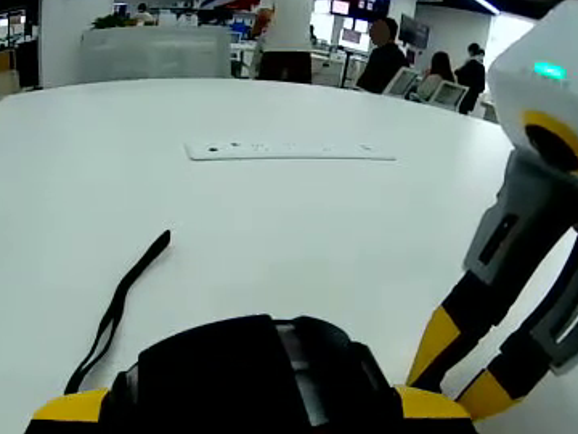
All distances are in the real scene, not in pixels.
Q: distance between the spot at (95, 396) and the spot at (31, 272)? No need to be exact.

approx. 150 millimeters

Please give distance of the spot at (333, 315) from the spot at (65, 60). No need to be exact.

approx. 5748 millimeters

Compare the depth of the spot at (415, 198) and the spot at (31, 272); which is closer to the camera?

the spot at (31, 272)

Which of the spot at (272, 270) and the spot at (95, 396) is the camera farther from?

the spot at (272, 270)

